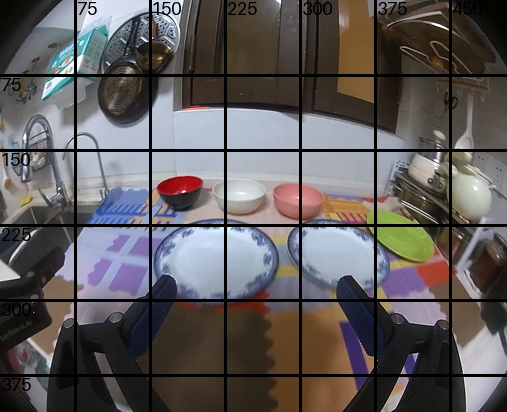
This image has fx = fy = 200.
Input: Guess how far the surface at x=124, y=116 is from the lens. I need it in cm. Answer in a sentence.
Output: In this image, the depth of the surface at x=124, y=116 is roughly 40.7 cm.
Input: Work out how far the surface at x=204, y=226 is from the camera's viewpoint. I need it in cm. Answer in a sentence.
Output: Seen from the camera, the surface at x=204, y=226 lies at a depth of 39.3 cm.
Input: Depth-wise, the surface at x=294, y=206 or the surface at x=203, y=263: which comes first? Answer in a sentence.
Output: Of the surface at x=203, y=263 and the surface at x=294, y=206, the one nearer the lens is the surface at x=203, y=263.
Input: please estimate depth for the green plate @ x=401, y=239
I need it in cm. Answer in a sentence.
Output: The estimated depth of the green plate @ x=401, y=239 from the camera is 40.1 cm.
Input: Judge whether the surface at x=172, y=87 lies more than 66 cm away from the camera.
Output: No
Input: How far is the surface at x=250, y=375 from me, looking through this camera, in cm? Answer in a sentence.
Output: In this image, the depth of the surface at x=250, y=375 is roughly 16.7 cm.
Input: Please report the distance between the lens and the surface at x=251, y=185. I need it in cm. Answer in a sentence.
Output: From the viewpoint of this photo, the surface at x=251, y=185 is 50.8 cm away.
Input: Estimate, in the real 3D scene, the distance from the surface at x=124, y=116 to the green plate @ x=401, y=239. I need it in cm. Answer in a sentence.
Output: The segment joining the surface at x=124, y=116 and the green plate @ x=401, y=239 has a length of 82.7 cm.
